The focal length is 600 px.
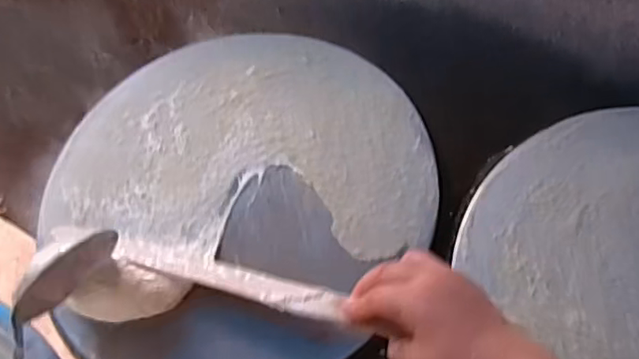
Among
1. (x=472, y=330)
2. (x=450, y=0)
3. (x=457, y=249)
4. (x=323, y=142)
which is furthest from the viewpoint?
(x=450, y=0)

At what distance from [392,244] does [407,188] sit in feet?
0.190

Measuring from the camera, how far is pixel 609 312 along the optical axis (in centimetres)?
49.1

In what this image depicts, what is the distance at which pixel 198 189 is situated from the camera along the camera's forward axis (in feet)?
1.961

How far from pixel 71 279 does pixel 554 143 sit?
45.5 centimetres

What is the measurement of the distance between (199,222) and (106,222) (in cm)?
8.9

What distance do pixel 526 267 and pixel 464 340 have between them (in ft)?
0.441

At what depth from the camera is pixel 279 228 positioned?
57.2cm

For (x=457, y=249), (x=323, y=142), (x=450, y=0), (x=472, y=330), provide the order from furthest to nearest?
(x=450, y=0), (x=323, y=142), (x=457, y=249), (x=472, y=330)

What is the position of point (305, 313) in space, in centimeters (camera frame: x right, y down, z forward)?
(-0.9, 10.7, 50.2)

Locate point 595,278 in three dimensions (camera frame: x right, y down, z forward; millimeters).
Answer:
(239, 85, 504)

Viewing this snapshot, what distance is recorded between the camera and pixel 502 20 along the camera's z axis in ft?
2.431

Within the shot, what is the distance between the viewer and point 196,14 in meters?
0.903

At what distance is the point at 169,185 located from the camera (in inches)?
23.87

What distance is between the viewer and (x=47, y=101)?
98.8cm

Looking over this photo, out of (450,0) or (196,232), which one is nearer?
(196,232)

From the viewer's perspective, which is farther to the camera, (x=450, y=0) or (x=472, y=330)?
(x=450, y=0)

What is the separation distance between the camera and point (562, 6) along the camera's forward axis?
66.9cm

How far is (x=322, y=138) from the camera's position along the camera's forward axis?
60.8 centimetres

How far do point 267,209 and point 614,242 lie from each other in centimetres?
31.7

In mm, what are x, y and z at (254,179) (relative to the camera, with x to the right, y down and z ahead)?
(-60, -1, 593)

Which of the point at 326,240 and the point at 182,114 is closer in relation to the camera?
the point at 326,240

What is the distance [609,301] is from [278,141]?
13.33 inches
